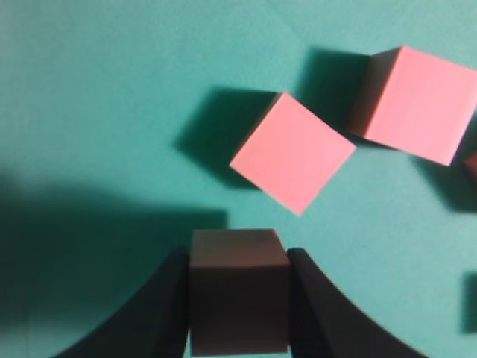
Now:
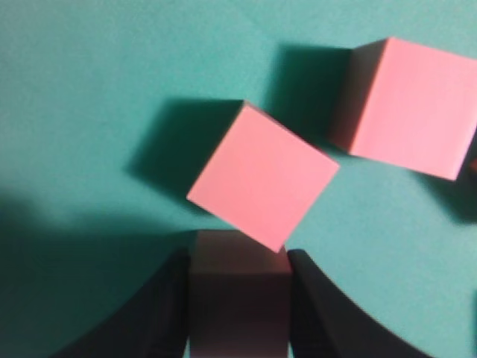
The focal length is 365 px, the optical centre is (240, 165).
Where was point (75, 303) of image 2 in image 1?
[118, 256]
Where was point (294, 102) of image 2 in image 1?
[319, 97]
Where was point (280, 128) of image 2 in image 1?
[310, 113]
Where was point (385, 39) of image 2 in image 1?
[399, 48]
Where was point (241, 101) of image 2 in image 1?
[276, 93]
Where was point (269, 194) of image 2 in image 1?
[297, 166]
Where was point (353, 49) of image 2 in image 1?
[372, 56]
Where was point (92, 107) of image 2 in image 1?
[150, 89]
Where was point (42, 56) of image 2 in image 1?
[113, 44]
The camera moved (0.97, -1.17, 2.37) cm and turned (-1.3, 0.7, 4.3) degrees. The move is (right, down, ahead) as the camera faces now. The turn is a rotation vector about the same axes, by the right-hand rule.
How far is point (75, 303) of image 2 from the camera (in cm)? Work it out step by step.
Match in image 1: (118, 256)
Lens distortion: small
Corrected for the turn = (118, 256) rotated by (1.3, -0.7, -4.3) degrees = (121, 257)
Shift in x = 121 − 75 = 46 px
Pixels from centre = 121 − 240 = -119 px
Depth = (focal length × move right − pixels from centre × move ahead) / shift = (365 × 0.97 − (-119) × 2.37) / 46 = (354.05 − (-282.03)) / 46 = 636.08 / 46 = 13.8 cm
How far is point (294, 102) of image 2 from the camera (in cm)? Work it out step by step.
Match in image 1: (319, 97)
Lens distortion: small
Corrected for the turn = (319, 97) rotated by (1.3, -0.7, -4.3) degrees = (309, 83)
Shift in y = 83 − 102 = -19 px
Pixels from centre = 83 − 165 = -82 px
Depth = (focal length × move down − pixels from centre × move ahead) / shift = (365 × (-1.17) − (-82) × 2.37) / (-19) = (-427.05 − (-194.34)) / (-19) = -232.71 / (-19) = 12.2 cm
